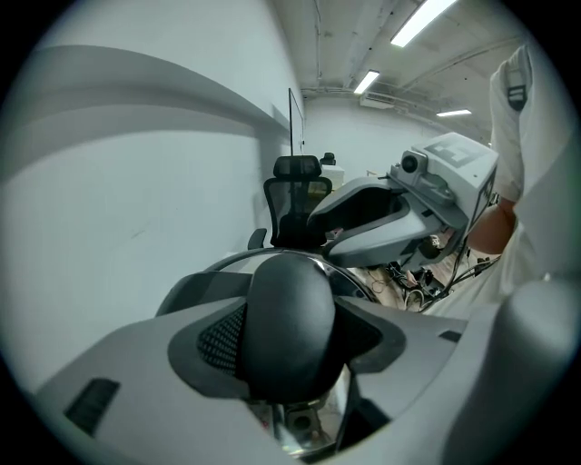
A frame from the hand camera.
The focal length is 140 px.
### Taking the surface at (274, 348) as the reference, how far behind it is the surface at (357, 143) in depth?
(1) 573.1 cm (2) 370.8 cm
2

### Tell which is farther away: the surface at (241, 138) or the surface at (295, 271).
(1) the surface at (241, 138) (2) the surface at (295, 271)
1

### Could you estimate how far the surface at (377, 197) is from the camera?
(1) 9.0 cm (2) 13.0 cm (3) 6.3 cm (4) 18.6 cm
2

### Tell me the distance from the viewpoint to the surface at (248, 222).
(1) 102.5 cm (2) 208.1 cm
1

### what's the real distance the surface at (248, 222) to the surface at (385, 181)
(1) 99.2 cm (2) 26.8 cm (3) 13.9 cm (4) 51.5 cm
1

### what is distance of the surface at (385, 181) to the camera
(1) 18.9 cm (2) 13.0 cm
2

